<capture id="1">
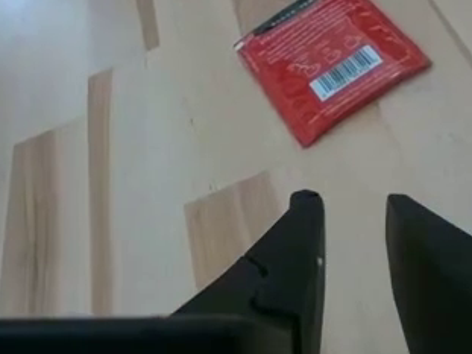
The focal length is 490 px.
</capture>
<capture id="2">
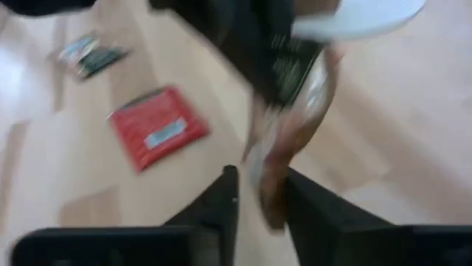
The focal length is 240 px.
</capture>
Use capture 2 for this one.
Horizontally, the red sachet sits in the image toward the left.
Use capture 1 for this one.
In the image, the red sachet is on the right.
